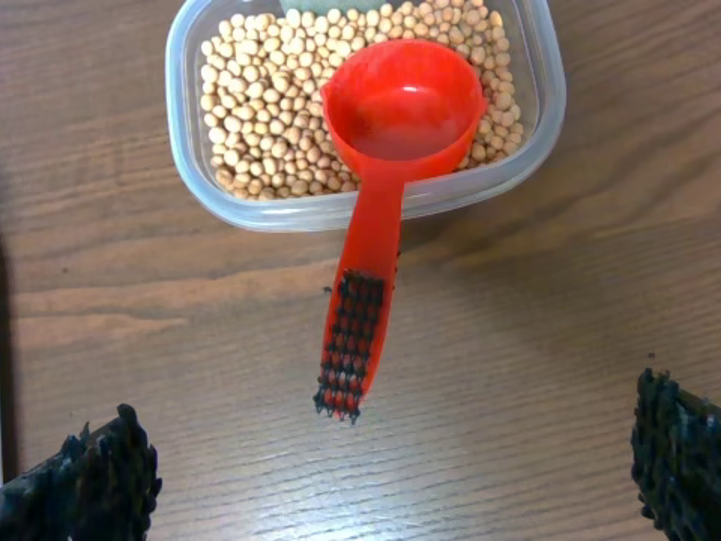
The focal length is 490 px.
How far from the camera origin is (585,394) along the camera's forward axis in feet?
0.78

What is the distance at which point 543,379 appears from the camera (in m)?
0.24

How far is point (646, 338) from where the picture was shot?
0.24 metres

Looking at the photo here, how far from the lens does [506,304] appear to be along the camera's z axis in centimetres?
24.8

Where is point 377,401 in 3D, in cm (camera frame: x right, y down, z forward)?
(0.9, 6.6, 24.7)

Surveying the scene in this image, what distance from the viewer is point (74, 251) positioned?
275 millimetres

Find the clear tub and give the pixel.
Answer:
(553, 105)

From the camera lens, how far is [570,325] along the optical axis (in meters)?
0.24

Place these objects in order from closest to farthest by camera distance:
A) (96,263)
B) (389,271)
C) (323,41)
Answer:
(389,271) < (323,41) < (96,263)

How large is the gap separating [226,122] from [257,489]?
0.579 ft

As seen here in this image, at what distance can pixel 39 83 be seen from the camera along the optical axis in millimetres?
295

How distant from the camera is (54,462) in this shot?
0.262ft

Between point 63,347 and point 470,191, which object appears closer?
point 470,191

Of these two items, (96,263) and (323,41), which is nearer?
(323,41)

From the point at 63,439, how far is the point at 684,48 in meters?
0.40

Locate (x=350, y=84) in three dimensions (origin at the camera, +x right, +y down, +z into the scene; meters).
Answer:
(-0.004, -0.080, 0.210)

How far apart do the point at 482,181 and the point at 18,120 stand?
27.7cm

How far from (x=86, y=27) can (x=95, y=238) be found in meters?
0.13

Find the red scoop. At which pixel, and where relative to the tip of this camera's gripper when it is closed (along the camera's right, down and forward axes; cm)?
[403,105], offset (1.6, -10.7, 12.1)
